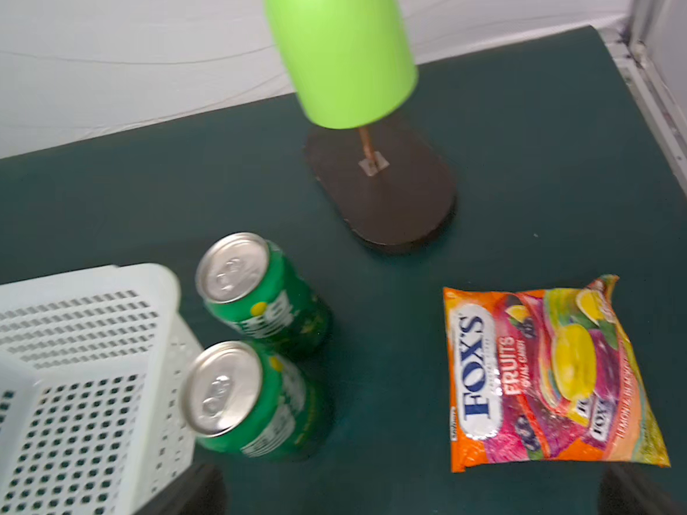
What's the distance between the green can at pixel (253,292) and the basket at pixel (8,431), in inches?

about 12 in

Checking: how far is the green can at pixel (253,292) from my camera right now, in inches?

about 11 in

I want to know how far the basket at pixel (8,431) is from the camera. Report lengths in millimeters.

about 374 mm

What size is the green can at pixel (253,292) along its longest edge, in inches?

about 5 in

